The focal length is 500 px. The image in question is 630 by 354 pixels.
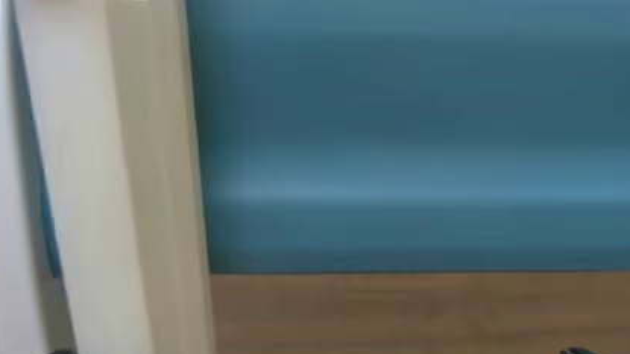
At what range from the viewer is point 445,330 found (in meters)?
0.386

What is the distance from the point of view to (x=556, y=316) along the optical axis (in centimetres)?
39.8

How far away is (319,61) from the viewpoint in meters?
0.107

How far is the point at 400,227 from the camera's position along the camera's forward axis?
116mm

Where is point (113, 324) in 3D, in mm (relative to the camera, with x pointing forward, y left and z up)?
(82, 34, -25)

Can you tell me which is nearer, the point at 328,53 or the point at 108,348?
the point at 108,348

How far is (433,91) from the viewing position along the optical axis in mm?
110

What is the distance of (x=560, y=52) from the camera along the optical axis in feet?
0.352

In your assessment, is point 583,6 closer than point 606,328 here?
Yes

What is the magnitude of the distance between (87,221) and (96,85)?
0.021 m

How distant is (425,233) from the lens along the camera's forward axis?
11.7 centimetres

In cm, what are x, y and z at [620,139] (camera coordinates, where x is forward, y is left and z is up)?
(11.4, -7.0, 0.9)

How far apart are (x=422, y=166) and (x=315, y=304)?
32.0 cm

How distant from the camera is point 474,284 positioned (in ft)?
1.428

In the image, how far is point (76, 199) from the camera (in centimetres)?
7.7

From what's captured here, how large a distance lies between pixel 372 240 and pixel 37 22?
0.079 meters

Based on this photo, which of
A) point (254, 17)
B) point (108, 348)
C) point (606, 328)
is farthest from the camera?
point (606, 328)

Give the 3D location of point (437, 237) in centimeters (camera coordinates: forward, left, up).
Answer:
(11.7, -2.9, -1.4)

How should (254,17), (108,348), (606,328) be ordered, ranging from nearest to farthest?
(108,348) < (254,17) < (606,328)

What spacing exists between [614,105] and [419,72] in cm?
4.5

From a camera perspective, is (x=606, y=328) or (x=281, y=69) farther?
(x=606, y=328)

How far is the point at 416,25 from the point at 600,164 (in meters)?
0.055

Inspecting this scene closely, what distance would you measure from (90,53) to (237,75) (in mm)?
39
